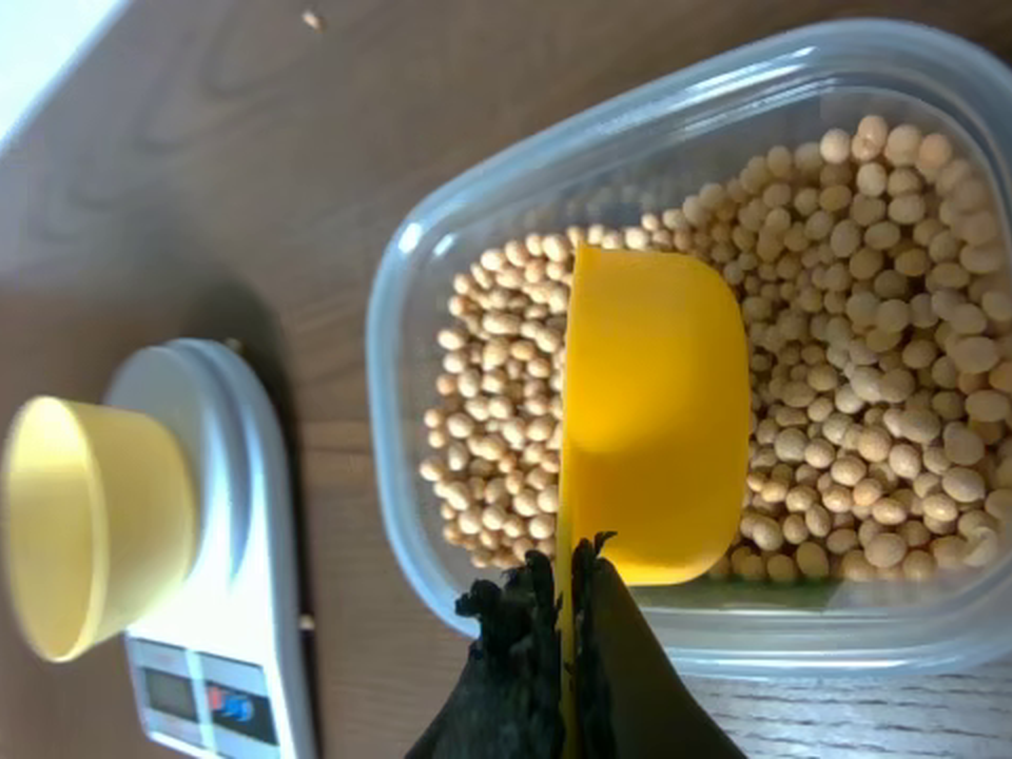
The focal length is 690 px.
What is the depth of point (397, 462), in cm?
18.6
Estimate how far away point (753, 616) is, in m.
0.132
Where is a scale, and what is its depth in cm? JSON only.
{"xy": [216, 644], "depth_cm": 33.8}
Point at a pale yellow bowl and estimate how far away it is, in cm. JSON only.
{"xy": [98, 492], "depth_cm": 27.7}
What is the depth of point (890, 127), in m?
0.129
